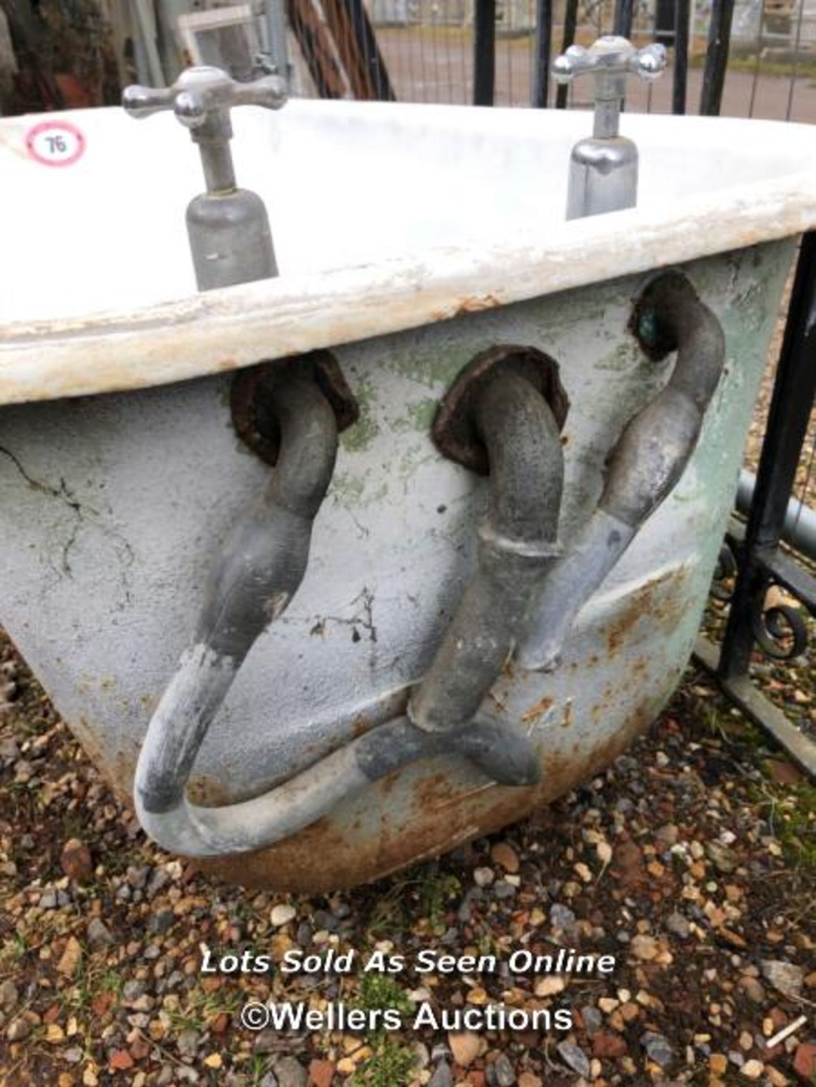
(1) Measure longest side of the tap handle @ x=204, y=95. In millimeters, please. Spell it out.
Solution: eighty-six millimetres
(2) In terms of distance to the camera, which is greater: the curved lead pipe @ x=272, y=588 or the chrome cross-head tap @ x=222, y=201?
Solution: the chrome cross-head tap
